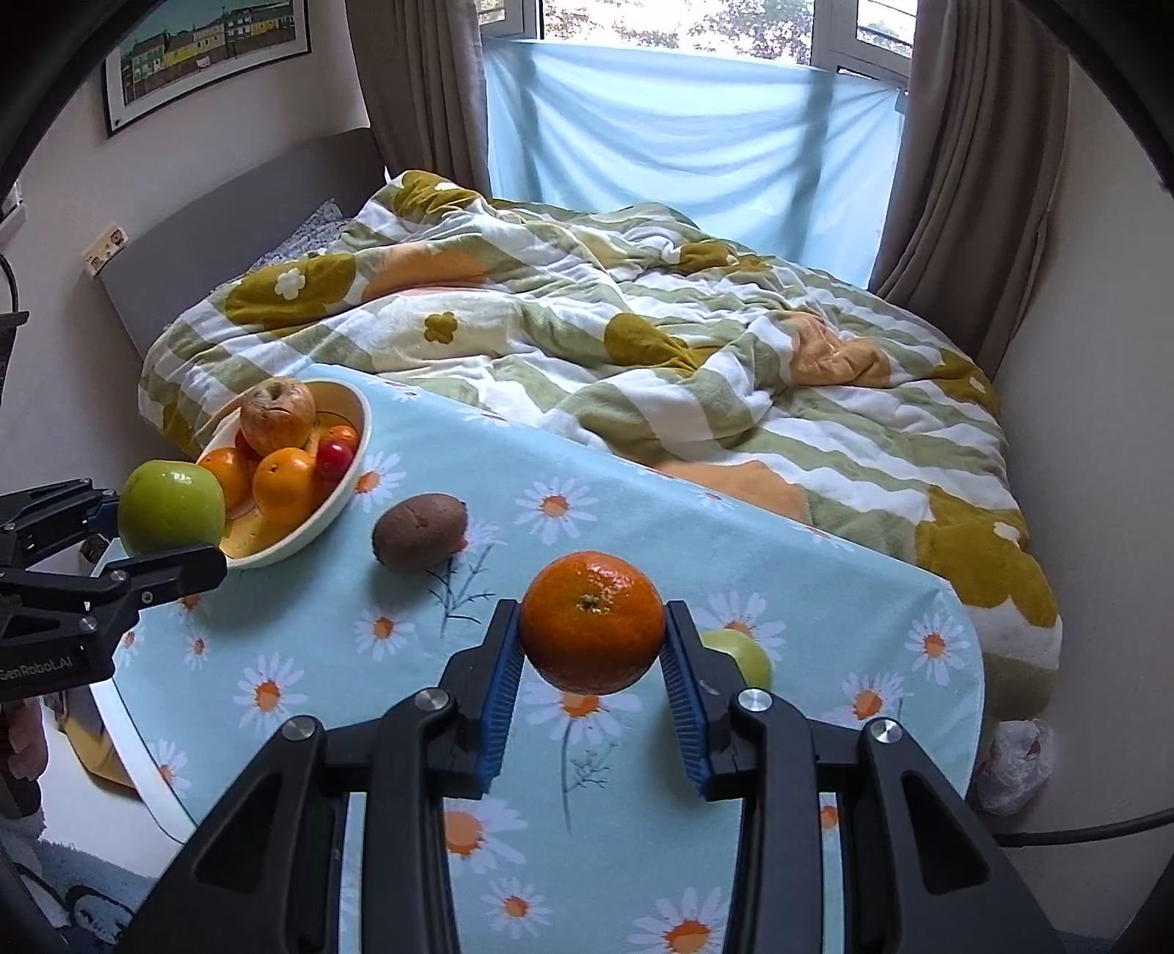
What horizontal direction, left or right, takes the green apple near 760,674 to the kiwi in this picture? left
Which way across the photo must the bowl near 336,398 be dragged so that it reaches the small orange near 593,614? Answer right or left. right
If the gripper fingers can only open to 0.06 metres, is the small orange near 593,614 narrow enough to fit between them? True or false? true
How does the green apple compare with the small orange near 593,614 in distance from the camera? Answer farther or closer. farther
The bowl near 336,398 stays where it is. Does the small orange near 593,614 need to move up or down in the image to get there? up
